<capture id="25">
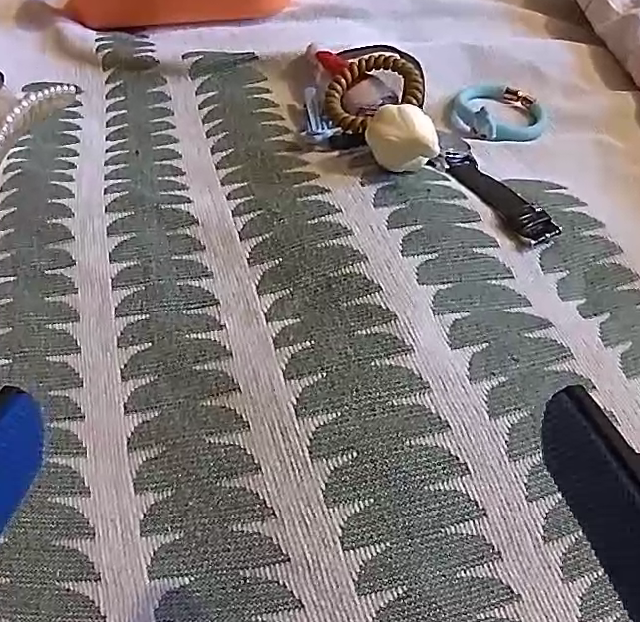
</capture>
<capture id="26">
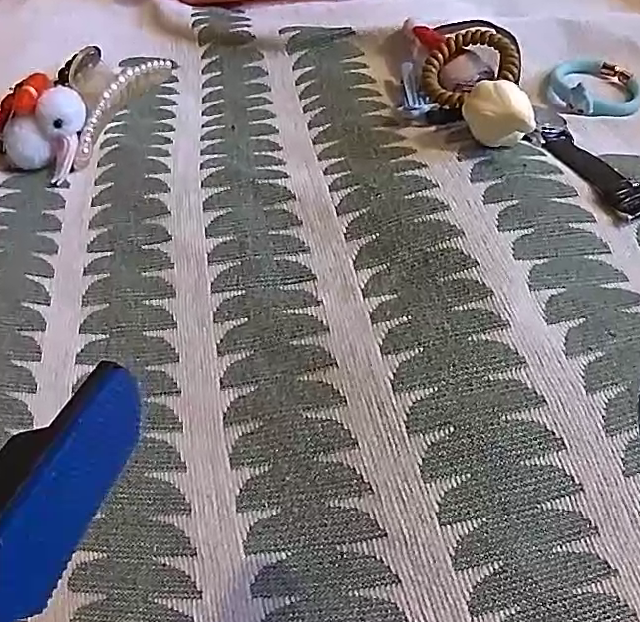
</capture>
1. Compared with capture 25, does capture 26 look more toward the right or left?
left
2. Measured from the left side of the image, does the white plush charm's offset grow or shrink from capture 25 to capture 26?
grow
